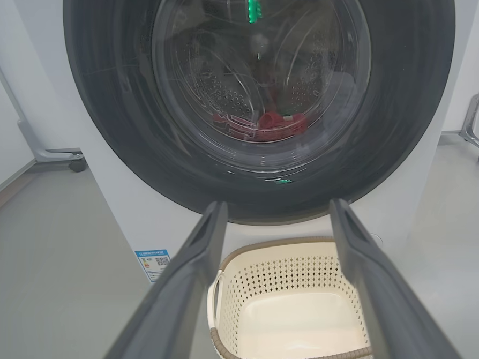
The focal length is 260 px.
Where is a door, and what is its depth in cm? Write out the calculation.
Location: (402, 80)
Endpoints: (81, 98), (440, 98)
Apparent size = 440 − 81 = 359 px
Physical size ≈ 45.0 cm
Depth = focal length × physical size / apparent size = 260 × 45.0 / 359 = 32.6 cm
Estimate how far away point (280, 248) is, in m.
0.521
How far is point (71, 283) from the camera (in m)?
0.612
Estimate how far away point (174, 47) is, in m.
0.352
